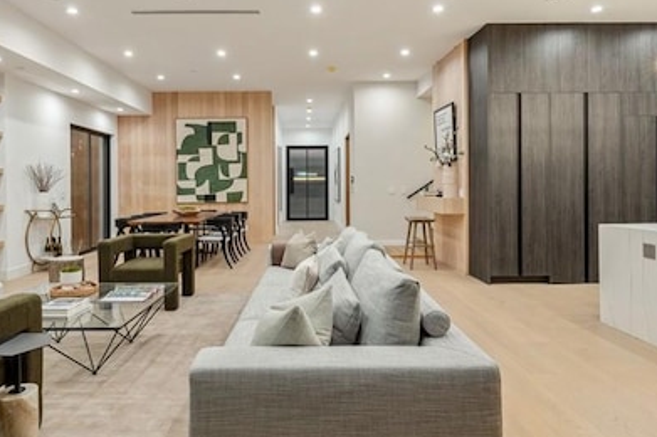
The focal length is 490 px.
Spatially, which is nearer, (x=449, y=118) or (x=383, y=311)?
(x=383, y=311)

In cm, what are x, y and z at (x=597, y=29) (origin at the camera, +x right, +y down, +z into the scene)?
(338, -240, 624)

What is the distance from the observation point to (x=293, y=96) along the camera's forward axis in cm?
1077

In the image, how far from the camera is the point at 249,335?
2575mm

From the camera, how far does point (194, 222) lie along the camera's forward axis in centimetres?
690

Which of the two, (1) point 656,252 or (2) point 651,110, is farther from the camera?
(2) point 651,110

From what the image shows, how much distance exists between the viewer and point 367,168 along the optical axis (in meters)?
9.44

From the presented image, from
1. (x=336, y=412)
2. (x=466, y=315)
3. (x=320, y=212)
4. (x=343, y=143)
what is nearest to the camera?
(x=336, y=412)

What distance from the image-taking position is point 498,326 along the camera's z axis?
14.8 ft

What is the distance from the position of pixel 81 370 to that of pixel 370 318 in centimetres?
227

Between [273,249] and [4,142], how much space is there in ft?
14.4

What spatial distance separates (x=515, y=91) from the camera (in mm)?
6236

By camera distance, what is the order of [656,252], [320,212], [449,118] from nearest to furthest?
[656,252]
[449,118]
[320,212]

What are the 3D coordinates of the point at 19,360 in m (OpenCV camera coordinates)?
(-1.32, 0.60, 2.07)

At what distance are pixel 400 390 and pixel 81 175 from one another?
8.76m

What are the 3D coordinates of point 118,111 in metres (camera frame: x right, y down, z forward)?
(-4.37, -2.23, 9.88)

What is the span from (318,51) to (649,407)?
5.89m

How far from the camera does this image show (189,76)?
879 cm

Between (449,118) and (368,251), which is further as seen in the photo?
(449,118)

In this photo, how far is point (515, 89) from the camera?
6.23 metres

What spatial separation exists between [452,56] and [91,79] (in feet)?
18.1

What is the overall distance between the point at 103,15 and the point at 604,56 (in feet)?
20.2

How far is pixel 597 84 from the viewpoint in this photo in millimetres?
6252
